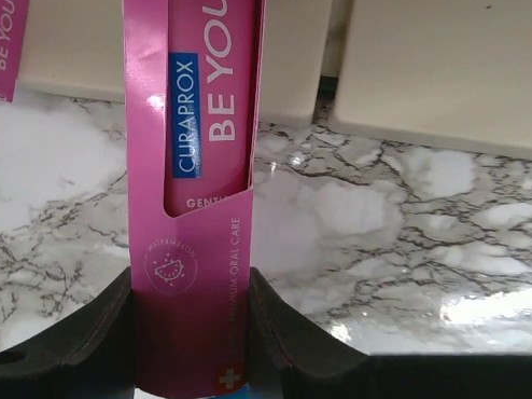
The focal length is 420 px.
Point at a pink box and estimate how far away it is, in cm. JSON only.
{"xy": [193, 10], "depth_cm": 10.6}
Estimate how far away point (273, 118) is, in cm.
18.0
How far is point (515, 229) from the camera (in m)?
0.19
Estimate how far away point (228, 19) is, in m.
0.11
